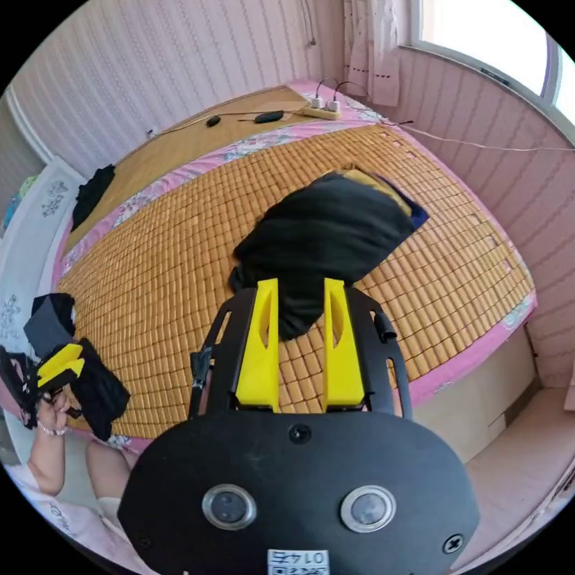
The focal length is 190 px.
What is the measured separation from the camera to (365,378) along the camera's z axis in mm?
63

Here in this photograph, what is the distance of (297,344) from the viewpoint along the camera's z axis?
0.35 meters

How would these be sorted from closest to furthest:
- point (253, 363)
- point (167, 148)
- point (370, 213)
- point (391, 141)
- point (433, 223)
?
point (253, 363)
point (370, 213)
point (433, 223)
point (391, 141)
point (167, 148)

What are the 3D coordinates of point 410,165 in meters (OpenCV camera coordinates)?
(0.384, -0.383, 0.464)

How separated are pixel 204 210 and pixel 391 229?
0.51 meters

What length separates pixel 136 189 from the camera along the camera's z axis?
723mm

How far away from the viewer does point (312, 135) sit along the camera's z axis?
60.0 centimetres

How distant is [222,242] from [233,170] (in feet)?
1.01

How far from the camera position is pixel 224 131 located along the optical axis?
751 millimetres

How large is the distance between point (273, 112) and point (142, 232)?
31.20 inches

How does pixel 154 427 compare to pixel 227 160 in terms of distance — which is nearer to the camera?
pixel 154 427

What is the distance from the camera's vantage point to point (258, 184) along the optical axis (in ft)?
1.75

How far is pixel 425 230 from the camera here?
0.38 meters

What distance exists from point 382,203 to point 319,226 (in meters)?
0.12

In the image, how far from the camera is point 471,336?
0.27 meters

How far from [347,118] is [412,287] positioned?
78.7 cm

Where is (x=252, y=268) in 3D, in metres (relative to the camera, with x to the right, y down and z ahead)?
(-0.070, -0.037, 0.385)

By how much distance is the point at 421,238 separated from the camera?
371mm

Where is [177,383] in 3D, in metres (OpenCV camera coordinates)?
(-0.241, 0.209, 0.362)

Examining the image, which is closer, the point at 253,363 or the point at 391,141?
the point at 253,363

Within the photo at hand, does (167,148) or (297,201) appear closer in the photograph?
(297,201)

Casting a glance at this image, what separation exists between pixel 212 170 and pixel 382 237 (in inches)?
25.34

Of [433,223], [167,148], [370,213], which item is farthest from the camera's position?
[167,148]
